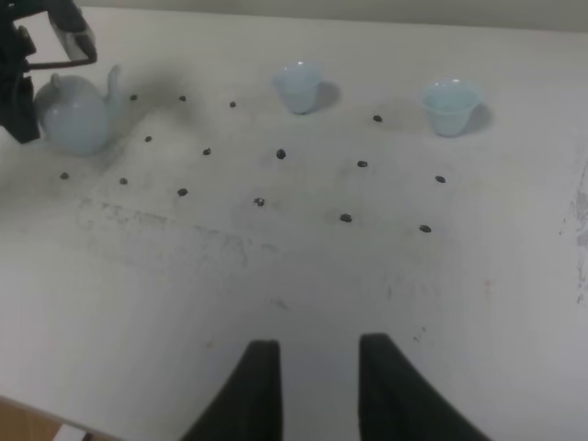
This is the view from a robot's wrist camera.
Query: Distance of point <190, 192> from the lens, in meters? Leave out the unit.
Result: 0.550
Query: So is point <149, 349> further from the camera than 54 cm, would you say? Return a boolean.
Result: False
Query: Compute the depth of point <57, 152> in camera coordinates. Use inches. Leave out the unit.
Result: 24.5
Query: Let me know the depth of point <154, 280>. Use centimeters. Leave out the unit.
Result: 48.0
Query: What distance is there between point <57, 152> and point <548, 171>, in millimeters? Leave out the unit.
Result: 504
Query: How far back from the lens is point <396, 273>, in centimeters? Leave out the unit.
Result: 45.2
